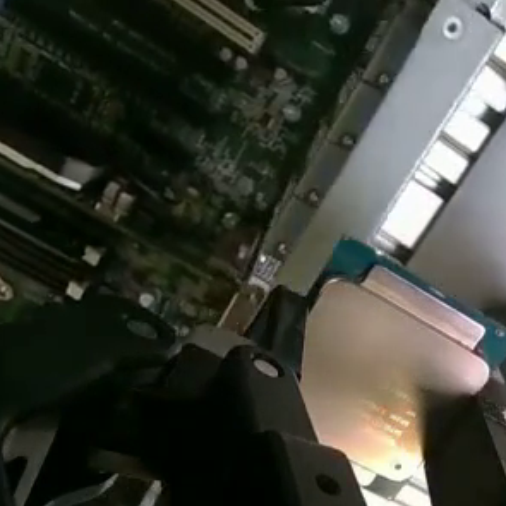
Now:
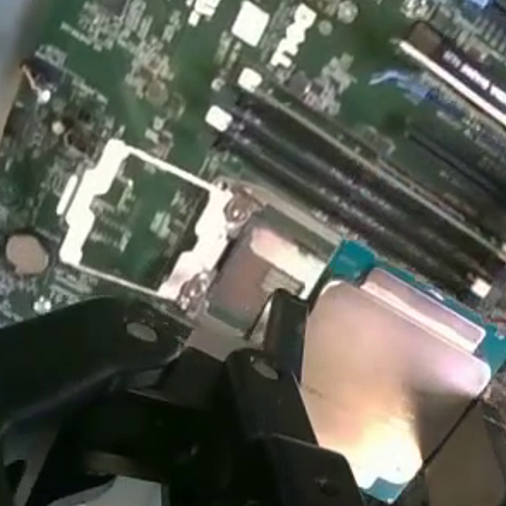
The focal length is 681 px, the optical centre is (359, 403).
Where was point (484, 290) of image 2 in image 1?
[77, 292]
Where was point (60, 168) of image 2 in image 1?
out of view
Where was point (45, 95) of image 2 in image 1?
out of view
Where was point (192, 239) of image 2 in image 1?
out of view
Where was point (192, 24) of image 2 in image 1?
out of view
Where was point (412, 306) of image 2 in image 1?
moved
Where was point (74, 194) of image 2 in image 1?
out of view
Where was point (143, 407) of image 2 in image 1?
on the gripper
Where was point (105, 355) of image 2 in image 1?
on the gripper
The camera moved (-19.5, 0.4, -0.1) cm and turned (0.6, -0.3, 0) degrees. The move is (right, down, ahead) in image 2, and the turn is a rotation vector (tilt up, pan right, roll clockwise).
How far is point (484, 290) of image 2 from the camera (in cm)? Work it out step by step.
In image 1: (77, 292)
Lens distortion: small
Without the rotation = (77, 292) rotated by (-0.6, 0.3, 0) degrees = (82, 300)
Shift in x = 82 - 484 = -402 px
Pixels from centre = 82 - 359 = -277 px
Depth = (focal length · move right - pixels from centre · move ahead) / shift = (681 · (-19.5) - (-277) · (-0.1)) / (-402) = (-13279.5 - 27.7) / (-402) = -13307.2 / (-402) = 33.1 cm
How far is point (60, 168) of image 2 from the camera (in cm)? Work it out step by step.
In image 1: out of view, so can't triangulate
Depth ≈ 32.0 cm
